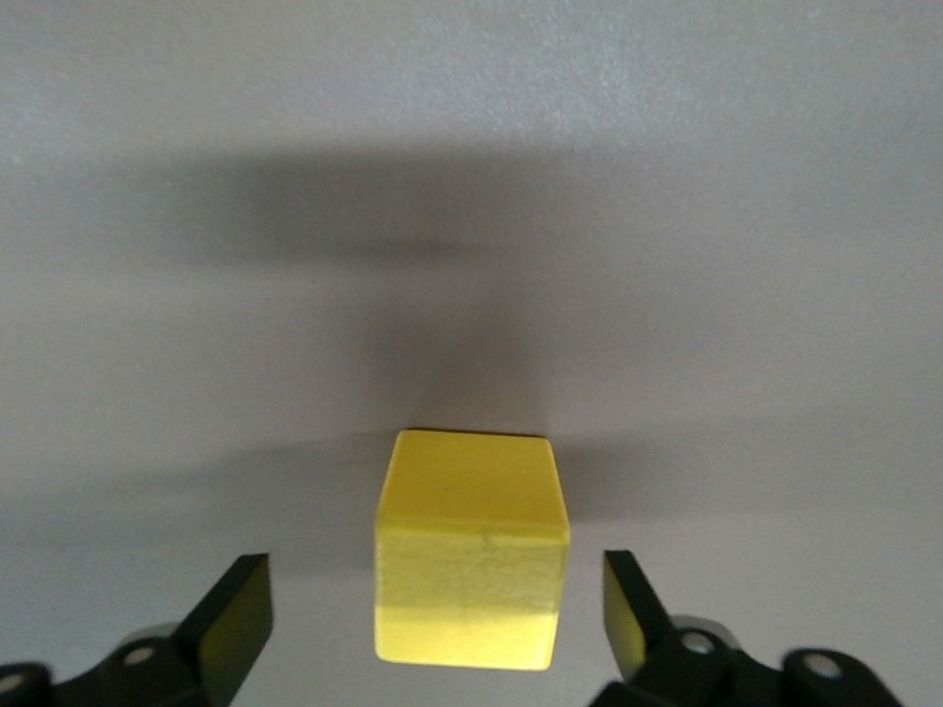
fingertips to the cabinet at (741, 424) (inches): Can't see any cabinet.
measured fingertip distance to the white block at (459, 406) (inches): White block not visible.
